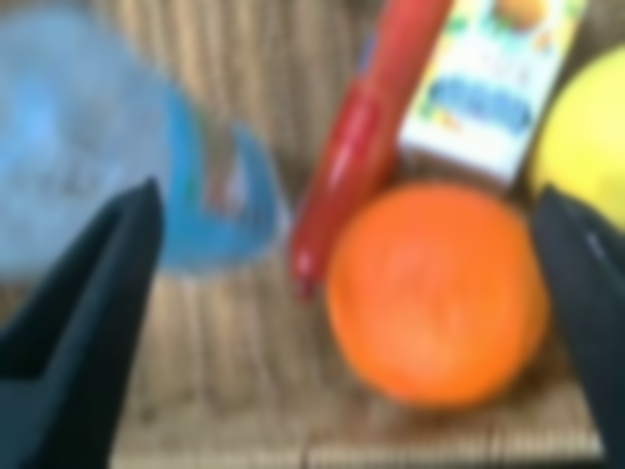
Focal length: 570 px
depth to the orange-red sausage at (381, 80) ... 211 millimeters
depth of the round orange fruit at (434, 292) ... 161 millimeters
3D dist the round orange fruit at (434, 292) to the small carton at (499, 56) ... 84 millimeters
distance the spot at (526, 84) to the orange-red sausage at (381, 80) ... 52 millimeters
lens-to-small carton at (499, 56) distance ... 187 millimeters
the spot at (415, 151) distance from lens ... 197 millimeters
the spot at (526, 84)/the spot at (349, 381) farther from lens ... the spot at (349, 381)
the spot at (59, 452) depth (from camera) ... 74 millimeters
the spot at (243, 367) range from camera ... 245 millimeters
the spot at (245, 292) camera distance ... 248 millimeters
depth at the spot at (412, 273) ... 162 millimeters
